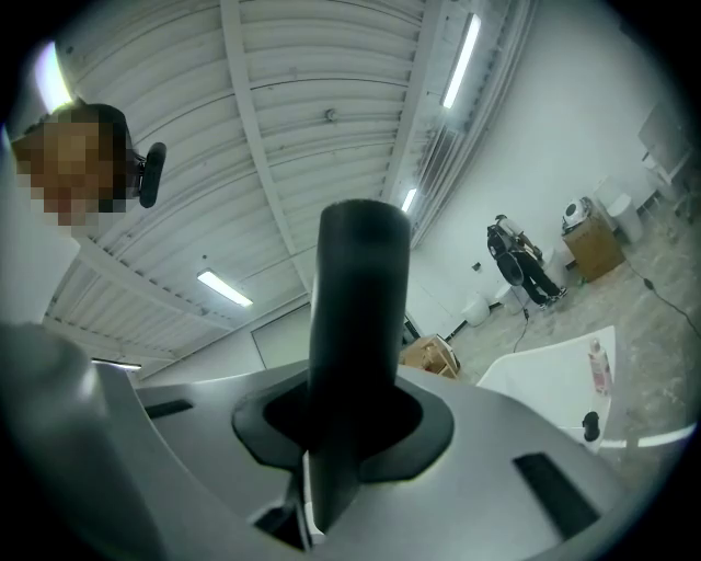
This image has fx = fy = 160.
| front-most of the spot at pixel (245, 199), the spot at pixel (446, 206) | The spot at pixel (245, 199). |
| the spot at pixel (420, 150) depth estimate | 2.14 m. |
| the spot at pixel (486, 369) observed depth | 1.58 m. |
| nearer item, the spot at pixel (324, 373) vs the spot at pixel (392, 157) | The spot at pixel (324, 373). |
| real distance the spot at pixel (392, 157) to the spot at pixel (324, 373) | 2.67 m. |
